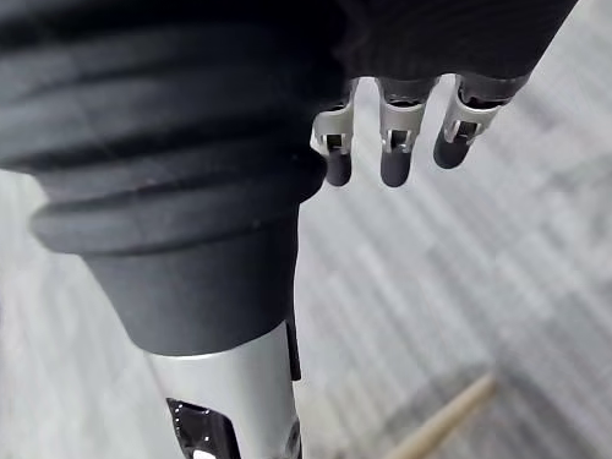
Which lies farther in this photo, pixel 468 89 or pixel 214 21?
pixel 468 89

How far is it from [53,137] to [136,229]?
16mm

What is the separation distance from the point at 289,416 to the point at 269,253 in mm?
43

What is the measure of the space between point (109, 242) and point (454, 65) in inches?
3.13

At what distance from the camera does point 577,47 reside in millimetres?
568

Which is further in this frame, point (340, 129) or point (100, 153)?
point (340, 129)

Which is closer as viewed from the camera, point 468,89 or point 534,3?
point 534,3

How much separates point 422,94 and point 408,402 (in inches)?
24.69

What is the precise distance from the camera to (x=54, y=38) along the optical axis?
0.048 m

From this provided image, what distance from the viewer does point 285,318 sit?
0.075 metres

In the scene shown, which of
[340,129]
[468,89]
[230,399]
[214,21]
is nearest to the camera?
[214,21]

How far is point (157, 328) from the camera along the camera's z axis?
0.215 ft

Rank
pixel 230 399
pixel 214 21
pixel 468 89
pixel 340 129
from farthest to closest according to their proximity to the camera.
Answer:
pixel 340 129 → pixel 468 89 → pixel 230 399 → pixel 214 21

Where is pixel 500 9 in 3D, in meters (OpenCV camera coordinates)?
(0.035, -0.040, 0.069)

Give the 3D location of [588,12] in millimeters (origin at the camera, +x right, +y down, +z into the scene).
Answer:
(431, -331, 565)

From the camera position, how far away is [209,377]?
0.069 metres

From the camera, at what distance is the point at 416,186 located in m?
0.699

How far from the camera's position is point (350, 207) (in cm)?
78.5

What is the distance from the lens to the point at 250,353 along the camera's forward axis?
0.069 meters

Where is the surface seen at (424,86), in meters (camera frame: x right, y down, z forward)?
(0.038, -0.046, 0.122)

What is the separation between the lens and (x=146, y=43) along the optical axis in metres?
0.048

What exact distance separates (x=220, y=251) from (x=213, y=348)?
1.9 centimetres
